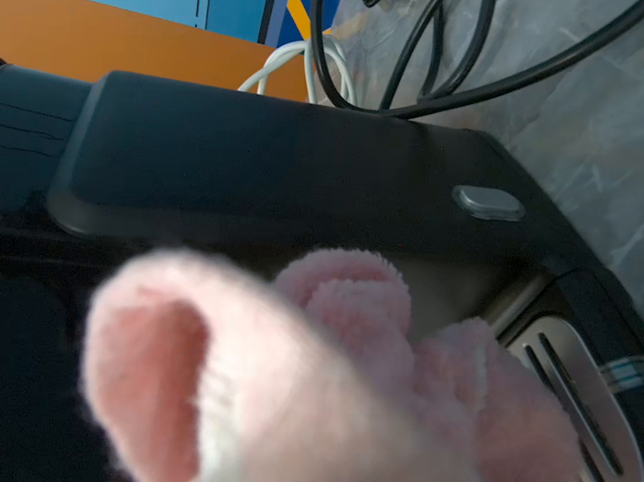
Quick one: the spot at (x=289, y=217) nearer the lens than the spot at (x=495, y=292)? -> Yes.
Looking at this photo, is the spot at (x=210, y=45) farther from the camera than the spot at (x=583, y=397)? -> Yes.
What depth does the camera see the spot at (x=20, y=413) at? I need it in millimetres. -> 93 mm.
